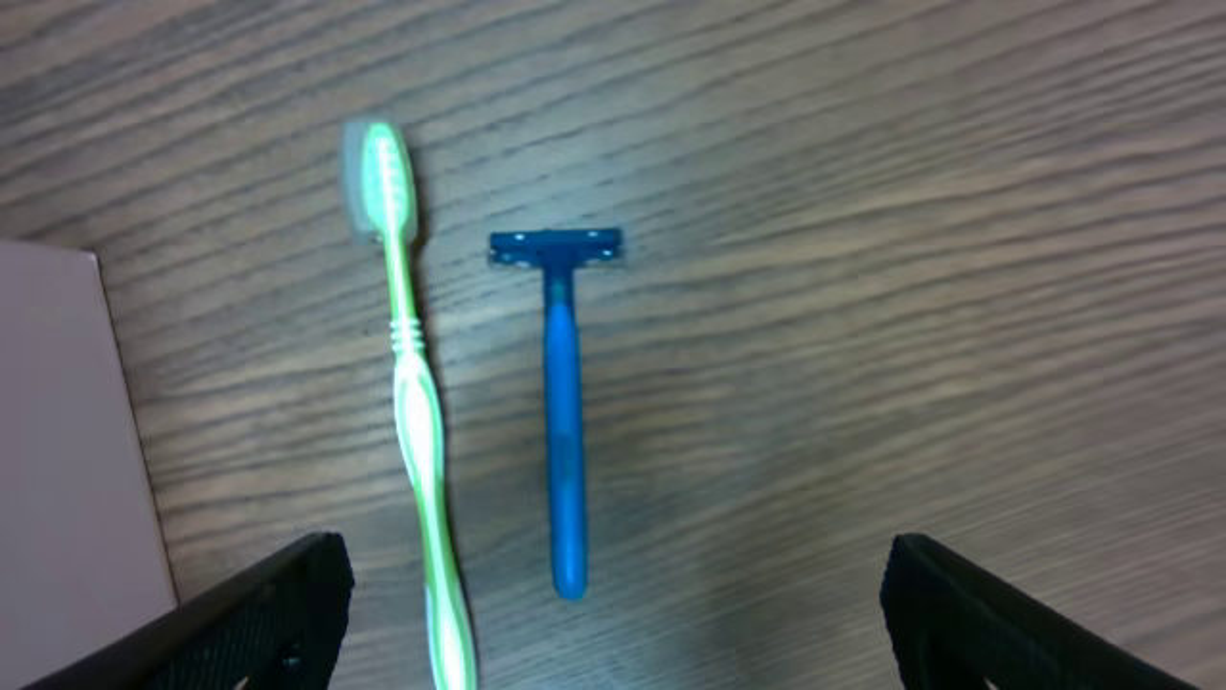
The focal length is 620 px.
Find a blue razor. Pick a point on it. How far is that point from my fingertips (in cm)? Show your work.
Where the fingertips would meet: at (606, 570), depth ≈ 9.5 cm
Blue razor: at (550, 250), depth ≈ 18.7 cm
Forward = object depth - fingertip depth = 18.7 - 9.5 = 9.2 cm
Right of the fingertips ≈ -1.7 cm
Down from the fingertips ≈ -6.3 cm
Total distance = √(forward² + right² + down²) = √(9.2² + (-1.7)² + (-6.3)²) = 11.3 cm
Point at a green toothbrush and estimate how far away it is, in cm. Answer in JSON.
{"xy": [376, 175], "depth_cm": 17.4}
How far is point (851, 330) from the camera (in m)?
0.20
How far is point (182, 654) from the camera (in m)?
0.06
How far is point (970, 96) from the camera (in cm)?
20.6
